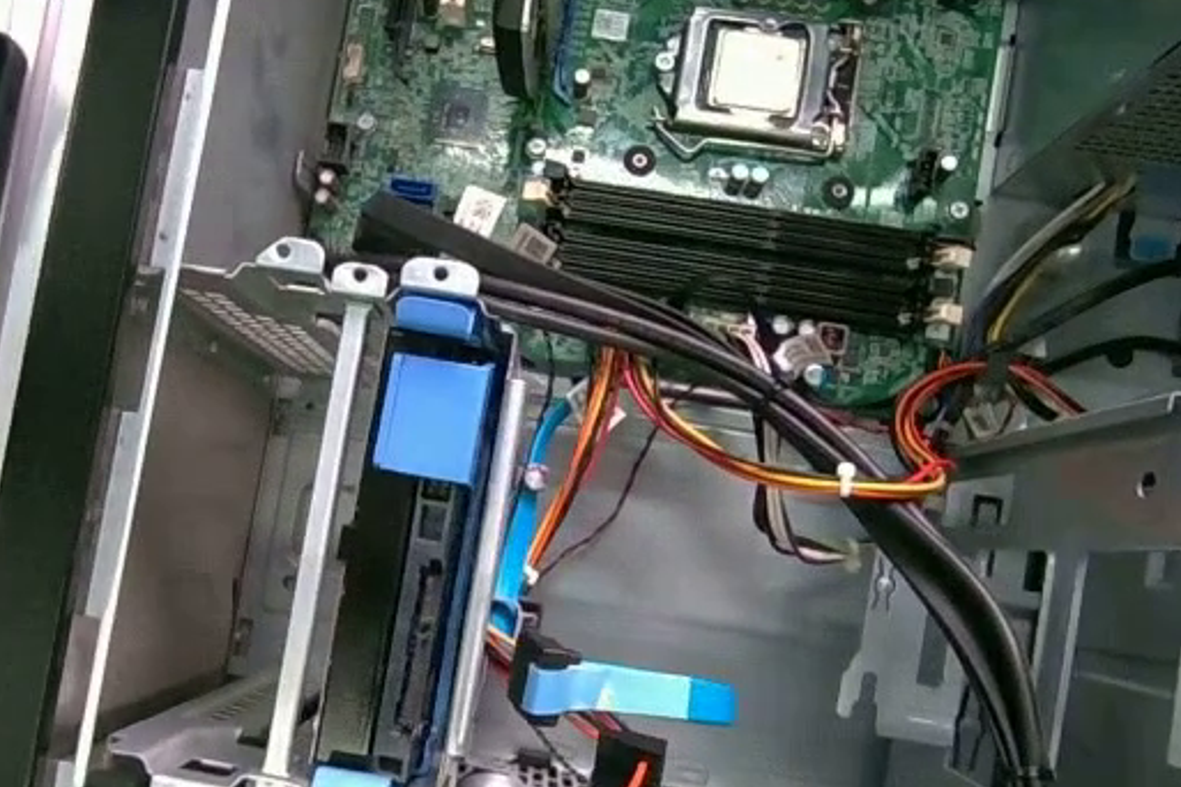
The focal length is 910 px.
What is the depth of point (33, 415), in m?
0.190
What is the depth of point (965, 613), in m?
0.233
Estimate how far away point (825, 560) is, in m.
0.310
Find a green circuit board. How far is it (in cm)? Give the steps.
Pixel: (427, 113)
Endpoints: (332, 97), (991, 97)
Size in pixels = 991 − 332 = 659 px
Physical size ≈ 25.0 cm
Distance = focal length × physical size ÷ size in pixels = 910 × 25.0 ÷ 659 = 34.5 cm
